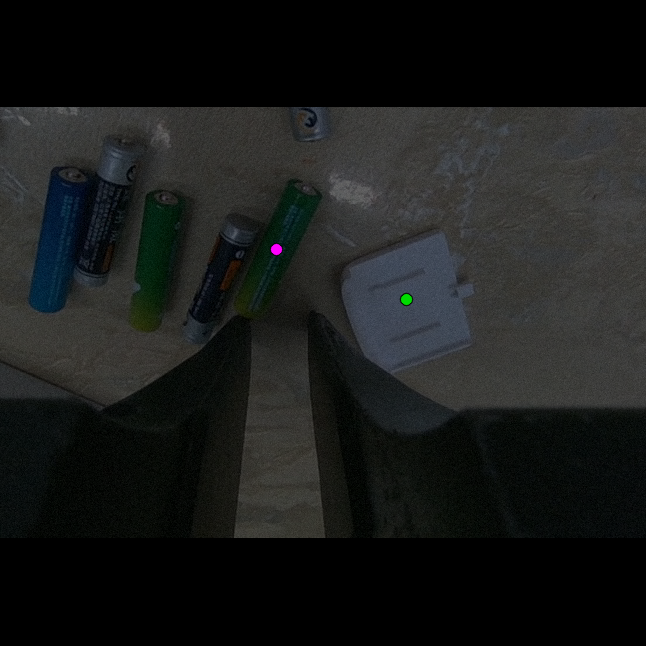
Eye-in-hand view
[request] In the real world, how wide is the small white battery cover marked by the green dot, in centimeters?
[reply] 3.6
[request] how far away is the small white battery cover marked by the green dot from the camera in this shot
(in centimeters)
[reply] 14.5
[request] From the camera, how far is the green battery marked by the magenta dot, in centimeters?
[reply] 12.4
